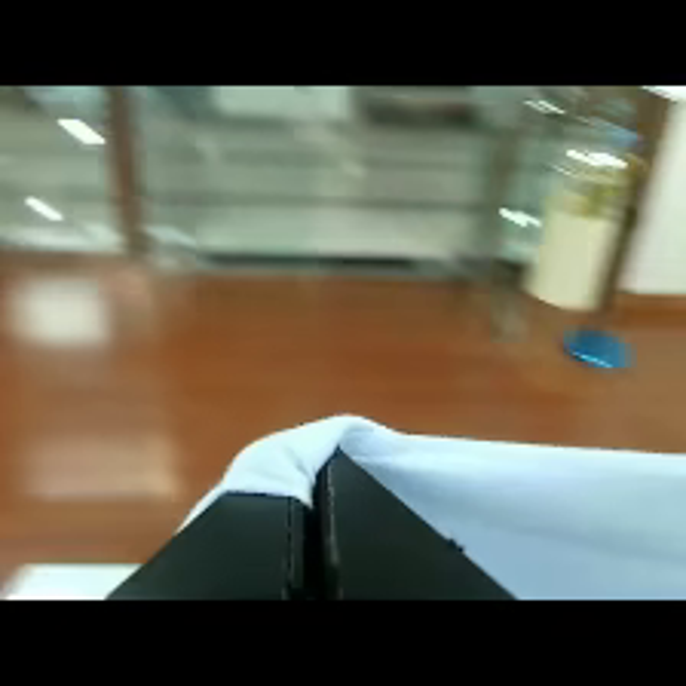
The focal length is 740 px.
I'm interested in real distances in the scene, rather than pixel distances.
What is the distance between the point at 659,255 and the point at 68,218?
0.707 meters

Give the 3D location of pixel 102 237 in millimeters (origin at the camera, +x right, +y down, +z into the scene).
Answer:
(-265, -144, 899)

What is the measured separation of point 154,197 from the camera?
87.8 cm

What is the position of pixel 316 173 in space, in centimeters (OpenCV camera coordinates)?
(-0.3, -21.3, 86.2)

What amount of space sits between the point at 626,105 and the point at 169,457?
538 millimetres

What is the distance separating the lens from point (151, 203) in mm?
880

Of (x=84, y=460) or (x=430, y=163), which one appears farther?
(x=430, y=163)

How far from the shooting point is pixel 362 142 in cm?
83.8

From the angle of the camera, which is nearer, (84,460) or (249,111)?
(84,460)

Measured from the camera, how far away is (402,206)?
88.4 cm

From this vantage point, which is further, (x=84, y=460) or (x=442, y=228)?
(x=442, y=228)

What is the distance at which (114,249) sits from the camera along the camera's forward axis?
901 mm

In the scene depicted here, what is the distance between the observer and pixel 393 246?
91.2 cm

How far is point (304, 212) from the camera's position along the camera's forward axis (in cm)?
89.1

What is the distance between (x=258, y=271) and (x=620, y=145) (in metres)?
0.424

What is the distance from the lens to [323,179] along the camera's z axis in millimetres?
867

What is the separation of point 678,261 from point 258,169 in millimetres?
506

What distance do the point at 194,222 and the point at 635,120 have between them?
0.497 m

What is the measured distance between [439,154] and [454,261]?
5.44 inches

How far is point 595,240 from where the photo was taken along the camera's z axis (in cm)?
75.3

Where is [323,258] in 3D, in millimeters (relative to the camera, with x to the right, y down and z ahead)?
(4, -120, 917)
